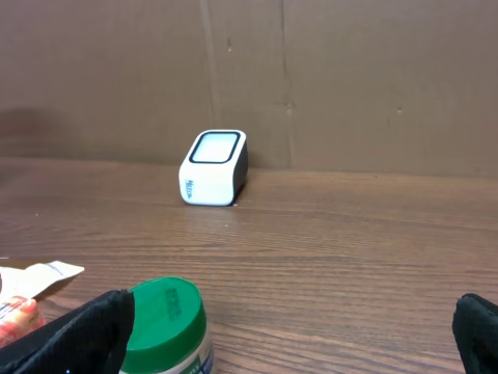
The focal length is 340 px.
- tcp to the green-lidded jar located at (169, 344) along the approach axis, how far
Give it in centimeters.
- 7.9 cm
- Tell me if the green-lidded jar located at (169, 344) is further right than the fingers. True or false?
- False
